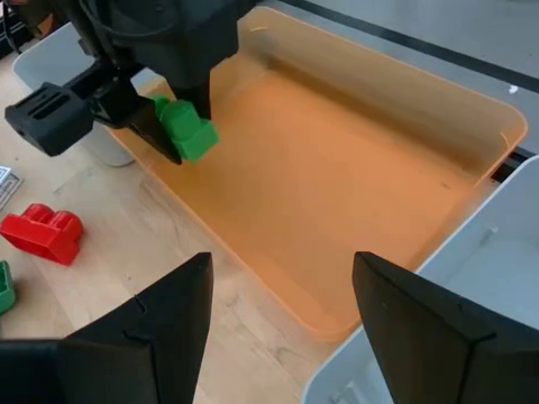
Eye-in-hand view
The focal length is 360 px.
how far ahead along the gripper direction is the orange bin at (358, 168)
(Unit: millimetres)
~190 mm.
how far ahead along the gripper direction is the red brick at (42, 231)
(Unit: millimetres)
~169 mm.
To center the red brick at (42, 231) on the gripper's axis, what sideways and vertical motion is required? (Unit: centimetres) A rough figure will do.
Left: 18 cm and down: 7 cm.
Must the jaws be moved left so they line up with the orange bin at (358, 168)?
Nope.
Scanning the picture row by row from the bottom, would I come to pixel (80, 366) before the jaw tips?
Yep.
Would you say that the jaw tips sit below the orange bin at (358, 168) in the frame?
Yep.
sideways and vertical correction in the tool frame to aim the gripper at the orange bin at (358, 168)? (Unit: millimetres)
Right: 79 mm and down: 21 mm.
